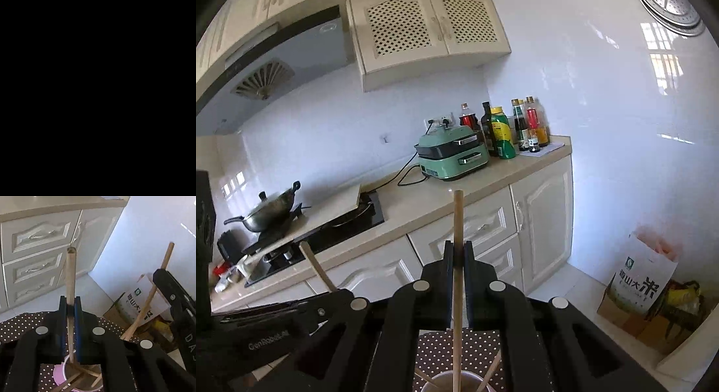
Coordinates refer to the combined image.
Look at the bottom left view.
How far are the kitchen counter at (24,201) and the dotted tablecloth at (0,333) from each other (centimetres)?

Around 48.1 centimetres.

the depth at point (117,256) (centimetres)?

Around 114.3 centimetres.

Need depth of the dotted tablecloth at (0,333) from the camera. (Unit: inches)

Around 11.1 inches.

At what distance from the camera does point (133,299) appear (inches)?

Around 39.5 inches.

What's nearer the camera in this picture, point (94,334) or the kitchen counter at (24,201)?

Point (94,334).

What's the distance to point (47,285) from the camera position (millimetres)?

Around 1028 millimetres.

